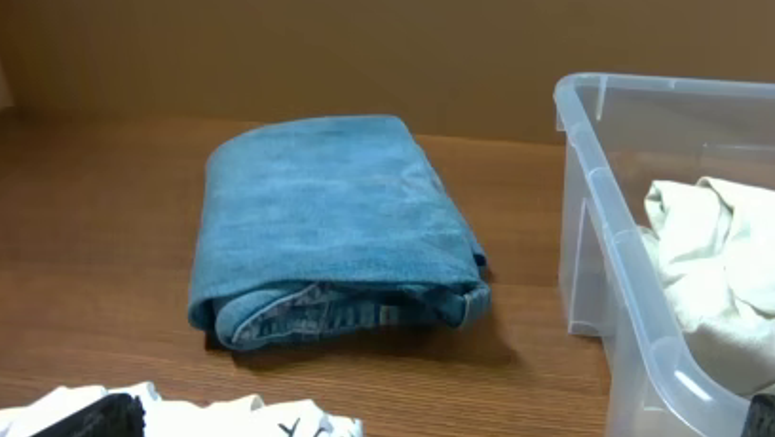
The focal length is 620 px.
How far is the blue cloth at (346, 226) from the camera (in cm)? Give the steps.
True span ≈ 16.4 cm
Opposite edges: (197, 244), (458, 214)
Span in the image = √((458 - 197)² + (244 - 214)²) = 263 px
Distance from the camera = focal length · true span / span in the image = 620 · 16.4 / 263 = 38.7 cm
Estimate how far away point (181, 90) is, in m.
0.627
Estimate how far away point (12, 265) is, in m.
0.406
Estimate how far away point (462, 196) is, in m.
0.515
